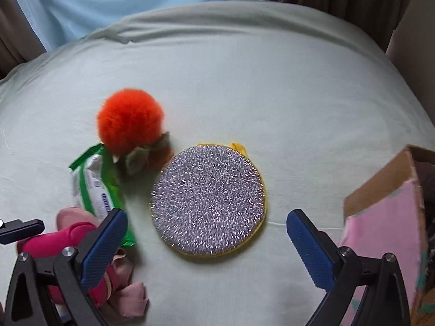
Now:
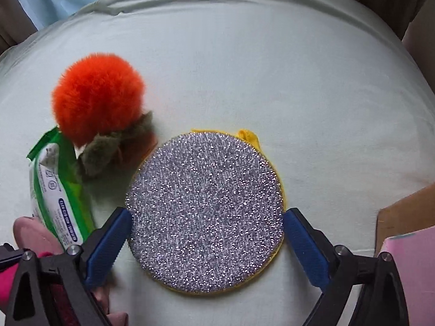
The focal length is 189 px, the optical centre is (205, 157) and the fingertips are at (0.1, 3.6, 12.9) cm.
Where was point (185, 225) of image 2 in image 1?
[195, 205]
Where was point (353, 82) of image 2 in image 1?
[329, 97]
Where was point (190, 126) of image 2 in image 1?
[196, 141]
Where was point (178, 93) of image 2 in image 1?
[186, 116]
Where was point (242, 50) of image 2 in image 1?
[235, 79]
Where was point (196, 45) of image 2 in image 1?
[198, 76]
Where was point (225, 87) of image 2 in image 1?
[221, 111]
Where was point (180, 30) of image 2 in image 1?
[184, 63]
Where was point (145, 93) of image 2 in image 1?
[164, 119]
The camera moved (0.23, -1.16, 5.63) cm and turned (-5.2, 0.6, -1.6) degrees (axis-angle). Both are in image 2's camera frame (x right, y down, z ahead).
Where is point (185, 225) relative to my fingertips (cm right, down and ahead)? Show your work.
Match in image 1: (195, 205)
Lens distortion: small
Without the rotation = (195, 205) rotated by (5.2, -0.6, 1.6) degrees = (192, 187)
Parallax in y = 187 - 225 = -38 px
Pixels from centre = 187 - 157 = 30 px
Depth = (focal length * move down - pixels from centre * move ahead) / parallax = (189 * (-1.16) - 30 * 5.63) / (-38) = (-219.24 - 168.9) / (-38) = -388.14 / (-38) = 10.2 cm
Right of the camera ~ -1.1 cm
Down from the camera ~ 3.9 cm
Offset = (right, down, depth) - fingertips = (-1.1, 3.9, 10.2) - (0.1, 3.6, 12.9) = (-1.2, 0.3, -2.7) cm
Between the fingers? maybe
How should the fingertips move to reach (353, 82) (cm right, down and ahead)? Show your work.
Match in image 1: (329, 97)
Lens distortion: too large to triangulate
Estimated depth ~ 14.7 cm
Right of the camera ~ 16.4 cm
Down from the camera ~ -8.2 cm
Offset = (right, down, depth) - fingertips = (16.4, -8.2, 14.7) - (0.1, 3.6, 12.9) = (16.3, -11.8, 1.8) cm
Between the fingers? no
